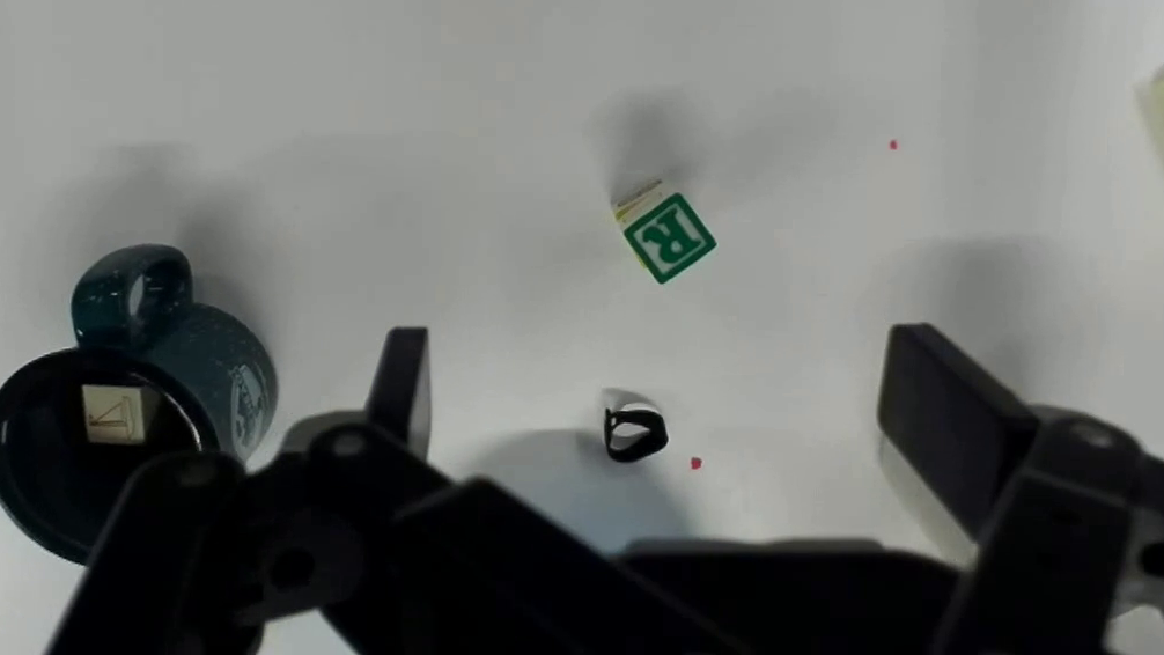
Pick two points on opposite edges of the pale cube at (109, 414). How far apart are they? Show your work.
Physical size ~ 3.3 cm
Endpoints: (85, 414), (154, 414)
Size in the image = 154 - 85 = 69 px
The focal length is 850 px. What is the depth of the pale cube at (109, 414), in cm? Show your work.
Distance = focal length * physical size / size in the image = 850 * 3.3 / 69 = 40.7 cm
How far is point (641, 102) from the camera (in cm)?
40.9
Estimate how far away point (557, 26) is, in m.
0.40
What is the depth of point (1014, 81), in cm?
39.4
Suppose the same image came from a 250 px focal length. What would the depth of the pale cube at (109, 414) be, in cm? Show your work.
Distance = focal length * physical size / size in the image = 250 * 3.3 / 69 = 12.0 cm
